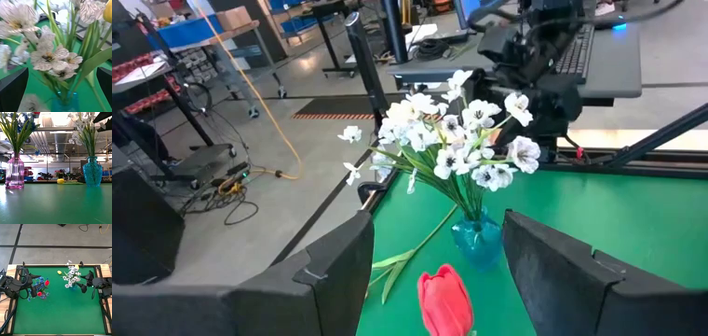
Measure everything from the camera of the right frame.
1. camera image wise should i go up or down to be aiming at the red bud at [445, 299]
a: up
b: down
b: down
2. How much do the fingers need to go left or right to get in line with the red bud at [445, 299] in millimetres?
right: 10 millimetres
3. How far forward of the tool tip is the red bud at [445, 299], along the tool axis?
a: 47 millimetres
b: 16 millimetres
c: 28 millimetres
a: 47 millimetres
